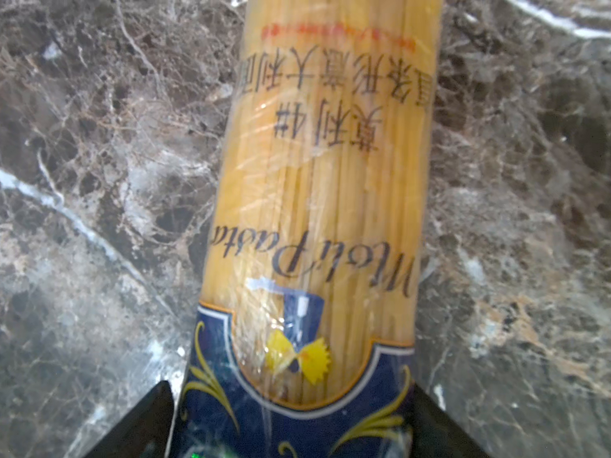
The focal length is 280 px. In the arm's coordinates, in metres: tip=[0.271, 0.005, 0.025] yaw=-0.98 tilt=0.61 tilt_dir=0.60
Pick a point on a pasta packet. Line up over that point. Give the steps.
Pasta packet: pixel (297, 386)
Spot straight below the gripper: (283, 393)
Gap right in the image ~ 0.003 m
Gap up in the image ~ 0.014 m
Image right, in the arm's axes = (cos(yaw), sin(yaw)) = (cos(-0.98), sin(-0.98)) = (0.557, -0.830)
Image up, in the arm's axes = (-sin(yaw), cos(yaw)) = (0.830, 0.557)
Move = gap right * image right + gap up * image up = 0.003 * (0.557, -0.830) + 0.014 * (0.830, 0.557) = (0.013, 0.005) m
Goal = tip + move = (0.271, 0.005) + (0.013, 0.005) = (0.284, 0.010) m
Distance to move = sqrt(0.013**2 + 0.005**2) = 0.014 m
Lined up before moving (within 0.02 m)? 0.014 < 0.02, so yes
